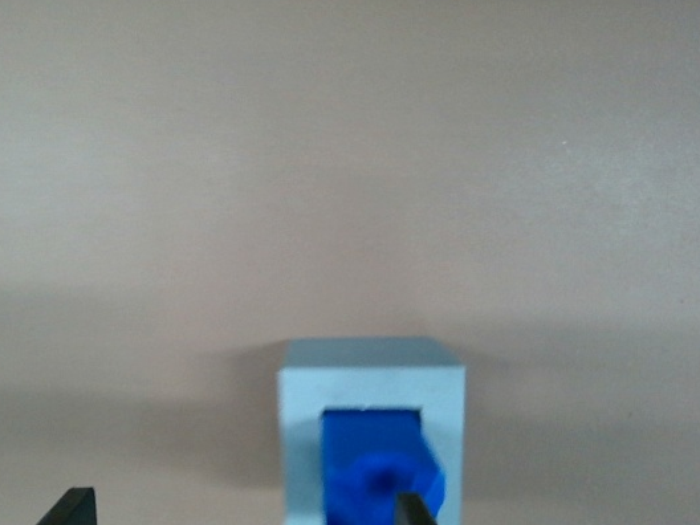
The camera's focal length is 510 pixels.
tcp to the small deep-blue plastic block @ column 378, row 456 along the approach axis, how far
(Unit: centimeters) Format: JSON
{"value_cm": 6}
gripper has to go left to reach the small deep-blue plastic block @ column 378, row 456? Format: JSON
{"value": false}
